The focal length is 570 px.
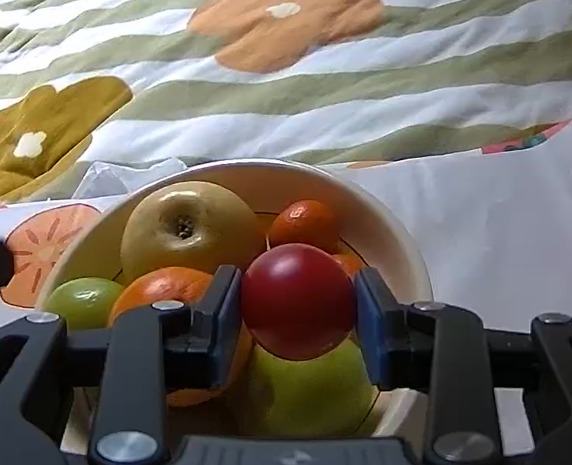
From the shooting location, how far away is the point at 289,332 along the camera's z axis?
134 mm

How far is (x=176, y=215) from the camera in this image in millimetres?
268

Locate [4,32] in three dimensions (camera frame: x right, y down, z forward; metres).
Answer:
(-0.545, -0.366, 0.956)

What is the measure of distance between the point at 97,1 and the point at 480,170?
85.6cm

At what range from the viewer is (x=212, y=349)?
102mm

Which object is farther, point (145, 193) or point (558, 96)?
point (558, 96)

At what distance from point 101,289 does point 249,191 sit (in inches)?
4.27

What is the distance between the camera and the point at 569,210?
0.298 meters

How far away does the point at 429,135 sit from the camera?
1.947 ft

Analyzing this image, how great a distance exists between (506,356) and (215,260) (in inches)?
7.26

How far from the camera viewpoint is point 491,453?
0.059 meters

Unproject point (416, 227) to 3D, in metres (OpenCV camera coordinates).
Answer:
(0.074, -0.002, 0.321)

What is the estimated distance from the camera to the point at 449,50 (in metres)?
0.686

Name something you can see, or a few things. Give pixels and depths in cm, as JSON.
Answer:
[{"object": "yellow apple", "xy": [190, 230], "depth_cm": 26.6}, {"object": "small red fruit", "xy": [298, 301], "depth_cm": 13.2}, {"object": "bowl", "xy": [398, 245], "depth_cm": 27.5}]

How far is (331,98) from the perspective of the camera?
677 millimetres

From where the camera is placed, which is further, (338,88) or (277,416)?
(338,88)

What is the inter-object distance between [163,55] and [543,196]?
0.623 meters

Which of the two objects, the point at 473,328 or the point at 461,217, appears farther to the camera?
the point at 461,217
